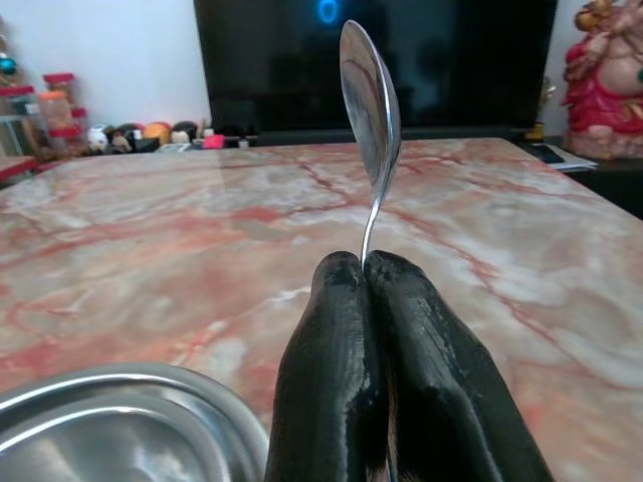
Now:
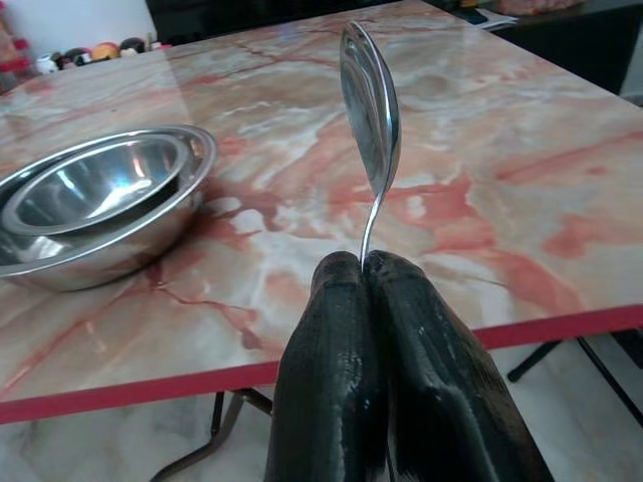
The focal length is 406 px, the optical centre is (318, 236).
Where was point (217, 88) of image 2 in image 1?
[275, 236]
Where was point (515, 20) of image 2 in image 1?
[595, 165]
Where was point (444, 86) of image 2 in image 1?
[623, 324]
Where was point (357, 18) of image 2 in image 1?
[439, 153]
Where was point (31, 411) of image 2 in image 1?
out of view
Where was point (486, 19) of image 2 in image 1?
[562, 160]
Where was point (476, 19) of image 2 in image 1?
[550, 158]
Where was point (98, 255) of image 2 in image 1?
out of view
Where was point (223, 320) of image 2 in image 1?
out of view
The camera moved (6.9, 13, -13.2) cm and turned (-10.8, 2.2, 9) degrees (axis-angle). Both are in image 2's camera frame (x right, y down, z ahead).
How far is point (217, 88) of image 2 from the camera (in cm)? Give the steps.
Same point in image 1: (275, 236)
Lens distortion: small
Corrected for the turn = (275, 236) rotated by (10.8, -2.2, -9) degrees = (253, 167)
Parallax in y = 167 - 88 = 79 px
Pixels from centre = 167 - 236 = -69 px
Depth = (focal length · move down - pixels from centre · move ahead) / parallax = (406 · 13 - (-69) · (-13.2)) / 79 = (5278 - 910.8) / 79 = 4367.2 / 79 = 55.3 cm
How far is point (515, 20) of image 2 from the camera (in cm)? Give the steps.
Same point in image 1: (595, 165)
Lens distortion: small
Corrected for the turn = (595, 165) rotated by (10.8, -2.2, -9) degrees = (568, 42)
Parallax in x = 568 - 515 = 53 px
Pixels from centre = 568 - 318 = 250 px
Depth = (focal length · move right - pixels from centre · move ahead) / parallax = (406 · 6.9 - 250 · (-13.2)) / 53 = (2801.4 - (-3300)) / 53 = 6101.4 / 53 = 115.1 cm
